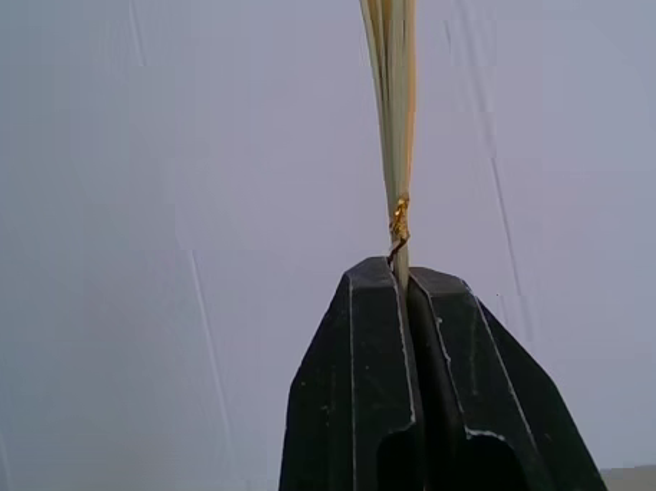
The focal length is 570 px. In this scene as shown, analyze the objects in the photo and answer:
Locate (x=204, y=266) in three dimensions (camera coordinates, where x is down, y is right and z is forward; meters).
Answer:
(0.027, -0.165, 0.774)

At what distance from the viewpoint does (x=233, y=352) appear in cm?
77.0

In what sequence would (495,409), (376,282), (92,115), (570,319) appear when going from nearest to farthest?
(495,409)
(376,282)
(570,319)
(92,115)

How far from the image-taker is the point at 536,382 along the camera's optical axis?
0.220 ft

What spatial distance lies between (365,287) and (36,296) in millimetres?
907

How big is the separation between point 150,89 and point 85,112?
111 mm

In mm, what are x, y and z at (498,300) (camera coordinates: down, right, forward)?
(63, 197, 649)

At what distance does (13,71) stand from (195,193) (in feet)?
1.149

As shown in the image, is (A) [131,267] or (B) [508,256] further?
(A) [131,267]

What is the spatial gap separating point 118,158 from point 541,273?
58.2 centimetres

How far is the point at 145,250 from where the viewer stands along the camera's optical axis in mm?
802

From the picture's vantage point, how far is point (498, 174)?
63.5cm

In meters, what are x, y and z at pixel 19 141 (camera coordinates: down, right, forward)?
(-0.155, -0.457, 0.854)

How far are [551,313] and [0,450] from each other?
2.792 feet

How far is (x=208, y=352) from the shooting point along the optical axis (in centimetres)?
78.2

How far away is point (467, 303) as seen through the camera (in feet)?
0.249

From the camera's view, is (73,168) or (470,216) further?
(73,168)

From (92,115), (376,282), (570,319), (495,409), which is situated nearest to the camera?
(495,409)

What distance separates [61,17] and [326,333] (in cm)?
89.4

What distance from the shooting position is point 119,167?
0.805 meters

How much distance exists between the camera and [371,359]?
0.221 feet

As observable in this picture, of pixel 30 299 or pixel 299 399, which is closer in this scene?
pixel 299 399

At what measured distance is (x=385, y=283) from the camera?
3.21 inches
